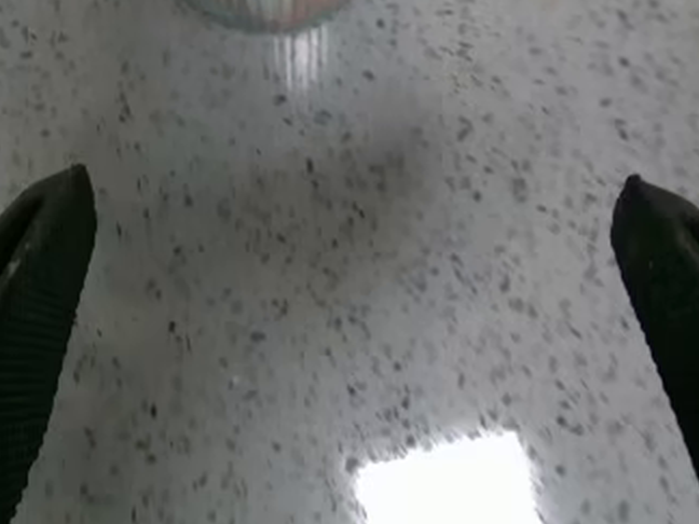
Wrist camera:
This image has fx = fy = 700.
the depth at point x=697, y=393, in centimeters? 10.3 cm
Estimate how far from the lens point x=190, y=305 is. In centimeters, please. 20.9 cm
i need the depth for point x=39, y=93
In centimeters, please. 20.6 cm
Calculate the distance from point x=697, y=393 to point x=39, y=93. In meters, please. 0.191 m
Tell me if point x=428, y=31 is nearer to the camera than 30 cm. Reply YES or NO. YES
